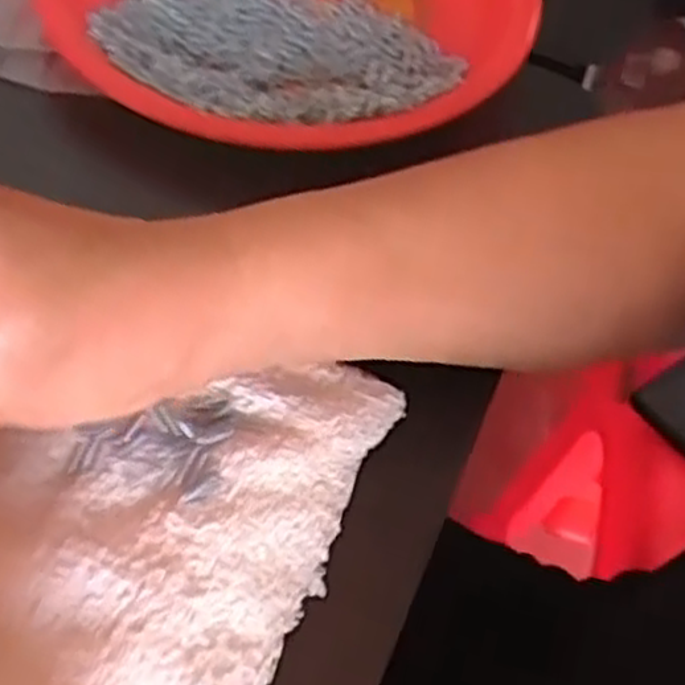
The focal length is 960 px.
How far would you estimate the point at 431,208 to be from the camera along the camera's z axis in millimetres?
313

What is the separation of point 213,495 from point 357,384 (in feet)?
0.207

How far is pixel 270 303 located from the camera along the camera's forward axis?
25.7cm

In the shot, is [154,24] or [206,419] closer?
[206,419]

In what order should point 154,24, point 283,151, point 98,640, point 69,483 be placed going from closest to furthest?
point 98,640, point 69,483, point 283,151, point 154,24

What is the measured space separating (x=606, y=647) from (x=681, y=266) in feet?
0.610

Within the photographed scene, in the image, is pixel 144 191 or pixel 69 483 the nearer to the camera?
pixel 69 483

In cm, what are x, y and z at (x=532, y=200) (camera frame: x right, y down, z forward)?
(6.4, -4.8, 32.7)

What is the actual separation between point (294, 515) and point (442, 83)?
21.4 centimetres

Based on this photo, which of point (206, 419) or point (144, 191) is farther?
point (144, 191)

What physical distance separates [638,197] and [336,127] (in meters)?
0.123

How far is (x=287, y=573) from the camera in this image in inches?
10.86

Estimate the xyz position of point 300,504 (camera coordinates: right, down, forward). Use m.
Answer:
(-0.012, 0.047, 0.283)

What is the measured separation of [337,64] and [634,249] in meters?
0.173

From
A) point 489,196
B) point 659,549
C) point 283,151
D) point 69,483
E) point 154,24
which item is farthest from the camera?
point 659,549

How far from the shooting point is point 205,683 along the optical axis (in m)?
0.250

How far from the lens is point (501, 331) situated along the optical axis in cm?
31.1

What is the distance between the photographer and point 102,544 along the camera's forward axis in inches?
10.58

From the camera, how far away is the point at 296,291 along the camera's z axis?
0.258 meters

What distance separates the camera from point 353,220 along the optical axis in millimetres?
284

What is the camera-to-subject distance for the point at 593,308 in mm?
321

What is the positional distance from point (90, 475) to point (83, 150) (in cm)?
18.7

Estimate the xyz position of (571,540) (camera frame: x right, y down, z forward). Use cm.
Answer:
(27.1, 23.4, 117.8)
